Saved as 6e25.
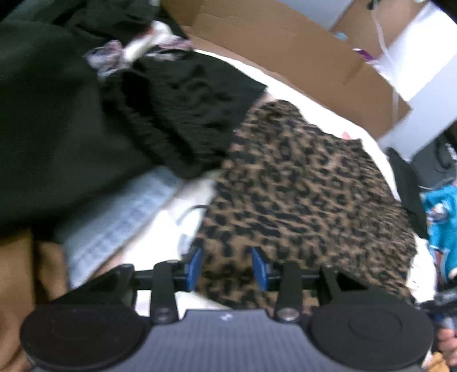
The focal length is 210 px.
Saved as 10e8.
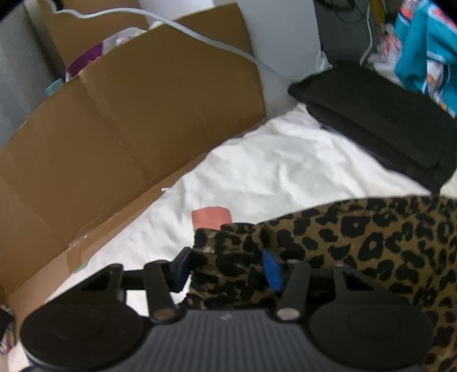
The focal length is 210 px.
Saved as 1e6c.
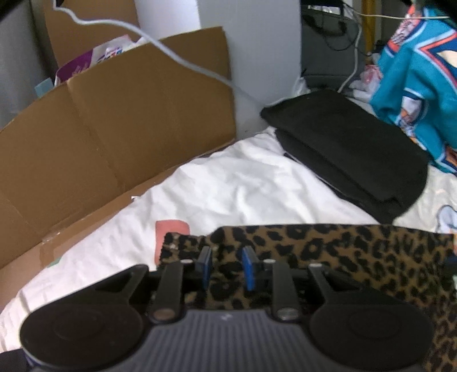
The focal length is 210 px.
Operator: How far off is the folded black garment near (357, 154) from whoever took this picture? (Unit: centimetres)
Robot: 24.8 centimetres
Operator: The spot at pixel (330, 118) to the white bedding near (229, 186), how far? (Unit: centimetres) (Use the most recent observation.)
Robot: 20.5 centimetres
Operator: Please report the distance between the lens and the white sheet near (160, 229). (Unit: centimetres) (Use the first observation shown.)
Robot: 20.7 centimetres
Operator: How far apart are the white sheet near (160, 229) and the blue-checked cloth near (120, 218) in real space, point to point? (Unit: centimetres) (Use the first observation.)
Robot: 4.4 centimetres
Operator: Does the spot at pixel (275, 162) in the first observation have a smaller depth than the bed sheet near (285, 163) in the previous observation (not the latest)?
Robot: No
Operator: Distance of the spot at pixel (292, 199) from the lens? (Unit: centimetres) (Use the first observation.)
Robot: 27.2 centimetres
